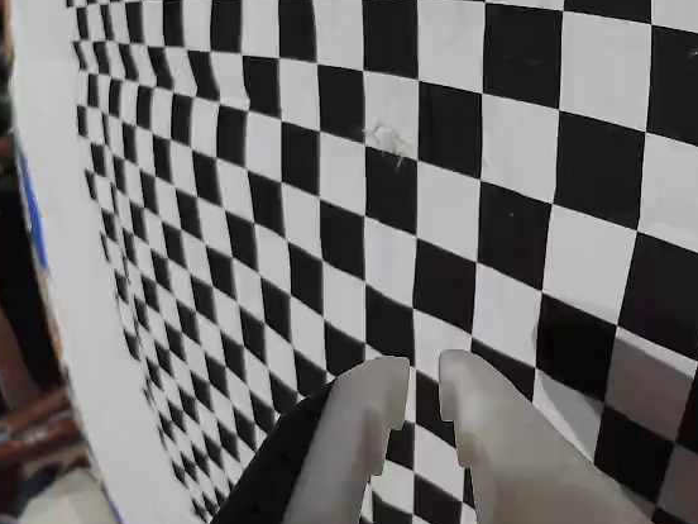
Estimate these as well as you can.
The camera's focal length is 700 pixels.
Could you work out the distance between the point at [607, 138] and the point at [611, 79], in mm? Around 12 mm
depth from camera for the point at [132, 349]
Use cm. Around 41.8 cm
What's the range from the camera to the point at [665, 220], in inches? Around 4.7 in
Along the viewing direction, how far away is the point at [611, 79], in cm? Around 11.9 cm
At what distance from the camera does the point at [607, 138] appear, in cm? Around 12.4 cm
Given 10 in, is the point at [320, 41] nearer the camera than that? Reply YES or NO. YES
